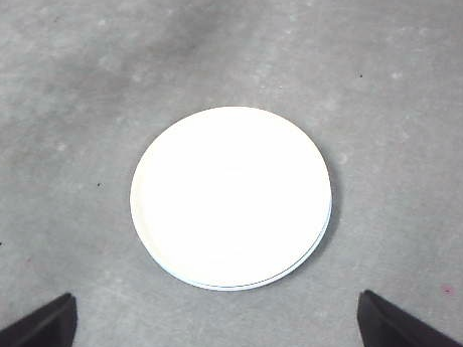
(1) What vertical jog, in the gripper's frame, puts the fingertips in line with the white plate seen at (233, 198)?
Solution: 104 mm down.
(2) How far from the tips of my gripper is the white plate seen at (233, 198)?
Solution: Approximately 362 mm.
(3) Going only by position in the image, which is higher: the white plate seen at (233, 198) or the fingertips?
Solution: The white plate seen at (233, 198).
